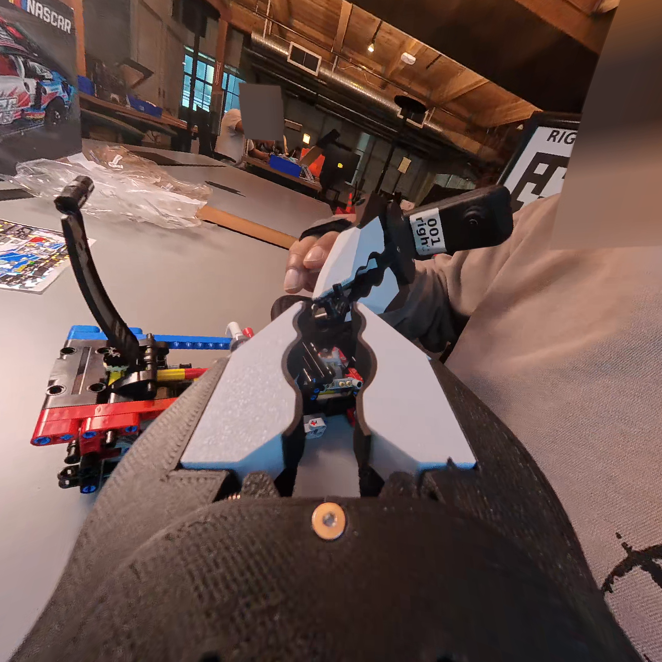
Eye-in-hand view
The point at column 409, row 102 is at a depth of 335 centimeters.
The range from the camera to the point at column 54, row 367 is 15 centimeters.
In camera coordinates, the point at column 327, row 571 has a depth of 4 centimeters.
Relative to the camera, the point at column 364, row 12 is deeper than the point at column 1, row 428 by 418 centimeters.
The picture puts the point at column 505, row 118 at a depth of 483 centimeters.
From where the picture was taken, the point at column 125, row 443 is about 16 centimeters away.
